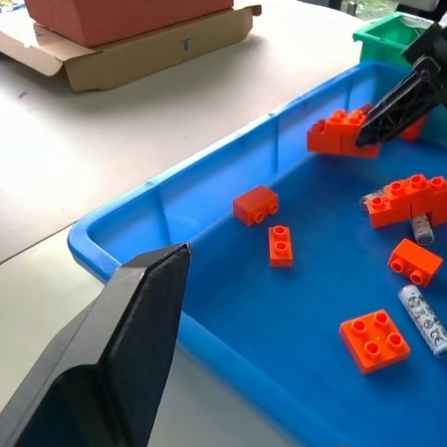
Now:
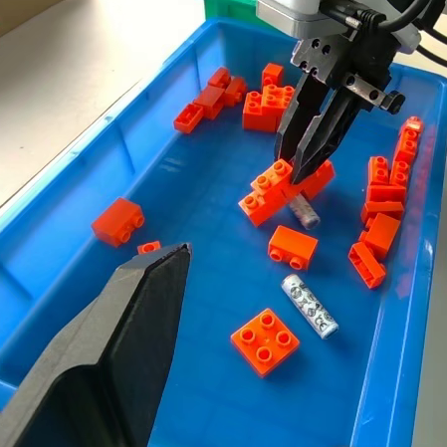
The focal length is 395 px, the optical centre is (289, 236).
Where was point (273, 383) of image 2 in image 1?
[376, 383]
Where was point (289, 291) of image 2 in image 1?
[406, 300]
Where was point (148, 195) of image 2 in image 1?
[284, 192]
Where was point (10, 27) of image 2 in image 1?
[197, 55]
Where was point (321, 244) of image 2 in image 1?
[443, 268]
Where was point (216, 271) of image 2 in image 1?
[335, 267]
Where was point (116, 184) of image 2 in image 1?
[261, 174]
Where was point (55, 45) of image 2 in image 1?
[227, 71]
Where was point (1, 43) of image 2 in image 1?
[187, 65]
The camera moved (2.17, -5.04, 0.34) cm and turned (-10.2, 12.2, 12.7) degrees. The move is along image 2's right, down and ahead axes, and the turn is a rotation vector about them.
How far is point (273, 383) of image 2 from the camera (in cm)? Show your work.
Match in image 1: (376, 383)
Lens distortion: small
Without the rotation = (376, 383) rotated by (10.2, -12.2, -12.7) degrees = (309, 293)
Disparity in y = 293 − 383 = -90 px
Pixels from centre = 293 − 236 = 57 px
Depth = (focal length × move down − pixels from centre × move ahead) ÷ disparity = (395 × (-5.04) − 57 × 0.34) ÷ (-90) = (-1990.8 − 19.38) ÷ (-90) = -2010.18 ÷ (-90) = 22.3 cm
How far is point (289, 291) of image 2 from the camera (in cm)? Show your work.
Match in image 1: (406, 300)
Lens distortion: small
Without the rotation = (406, 300) rotated by (10.2, -12.2, -12.7) degrees = (322, 211)
Disparity in y = 211 − 291 = -80 px
Pixels from centre = 211 − 236 = -25 px
Depth = (focal length × move down − pixels from centre × move ahead) ÷ disparity = (395 × (-5.04) − (-25) × 0.34) ÷ (-80) = (-1990.8 − (-8.5)) ÷ (-80) = -1982.3 ÷ (-80) = 24.8 cm
